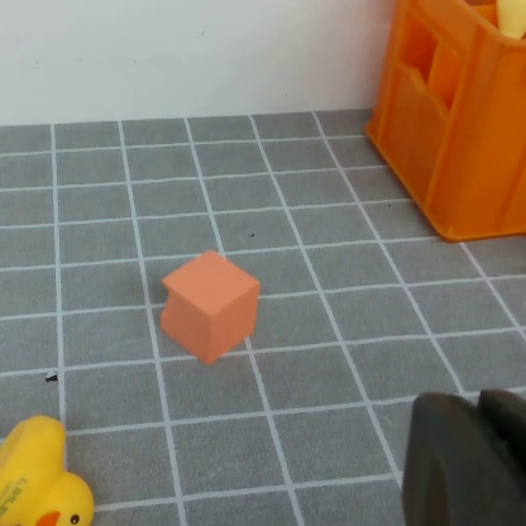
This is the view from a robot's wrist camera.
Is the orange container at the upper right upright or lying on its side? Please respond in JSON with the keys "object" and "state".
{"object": "orange container", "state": "upright"}
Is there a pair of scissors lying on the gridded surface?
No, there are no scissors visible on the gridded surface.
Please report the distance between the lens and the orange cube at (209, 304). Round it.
roughly 15 inches
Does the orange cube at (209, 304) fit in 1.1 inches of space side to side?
nope
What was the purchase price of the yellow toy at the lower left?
The purchase price of the yellow toy cannot be determined from the photo.
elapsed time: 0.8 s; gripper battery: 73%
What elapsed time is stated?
The stated elapsed time is 0.8 s.
